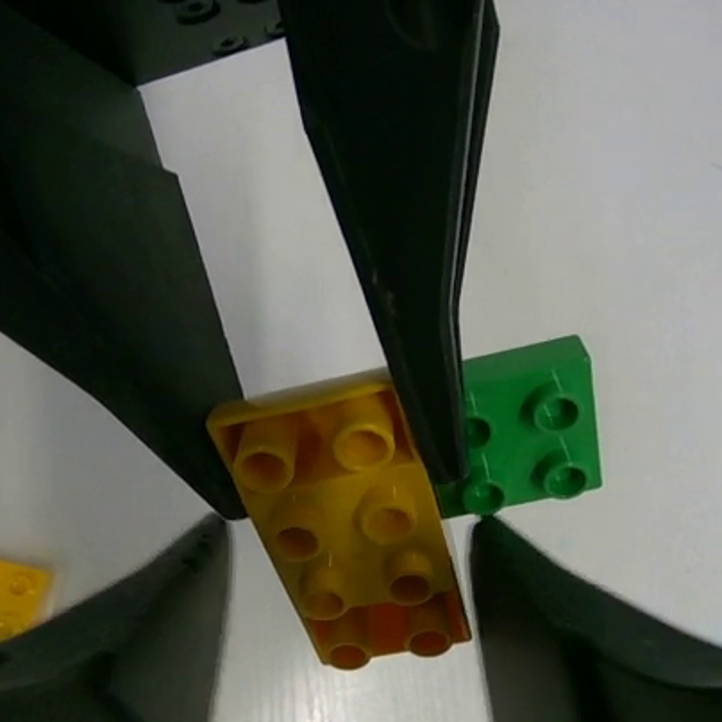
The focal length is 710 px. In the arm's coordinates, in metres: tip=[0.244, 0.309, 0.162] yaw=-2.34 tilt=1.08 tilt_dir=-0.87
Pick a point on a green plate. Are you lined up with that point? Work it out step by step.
Green plate: pixel (538, 422)
Spot straight below the gripper: (349, 535)
Error right in the image ≈ 0.029 m
Error up in the image ≈ 0.017 m
Image right, in the arm's axes = (cos(yaw), sin(yaw)) = (cos(-2.34), sin(-2.34)) = (-0.696, -0.718)
Image up, in the arm's axes = (-sin(yaw), cos(yaw)) = (0.718, -0.696)
Move = error right × image right + error up × image up = 0.029 × (-0.696, -0.718) + 0.017 × (0.718, -0.696) = (-0.008, -0.033) m
Goal = tip + move = (0.244, 0.309) + (-0.008, -0.033) = (0.236, 0.276) m
Length of the move = √((-0.008)² + (-0.033)²) = 0.034 m
Lined up (within 0.02 m)? 0.034 ≥ 0.02, so no
